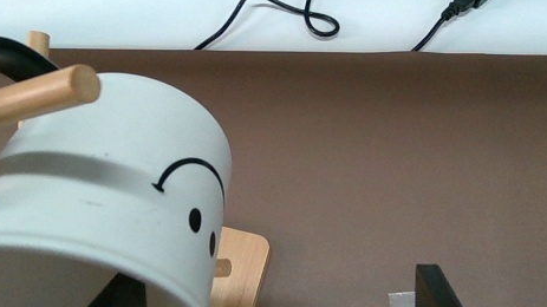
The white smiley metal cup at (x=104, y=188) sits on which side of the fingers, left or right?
The white smiley metal cup at (x=104, y=188) is positioned to the gripper's left.

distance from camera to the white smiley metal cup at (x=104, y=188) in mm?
The range from the camera to the white smiley metal cup at (x=104, y=188) is 138 millimeters.

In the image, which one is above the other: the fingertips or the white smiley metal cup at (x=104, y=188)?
The white smiley metal cup at (x=104, y=188) appears above the fingertips in the image.

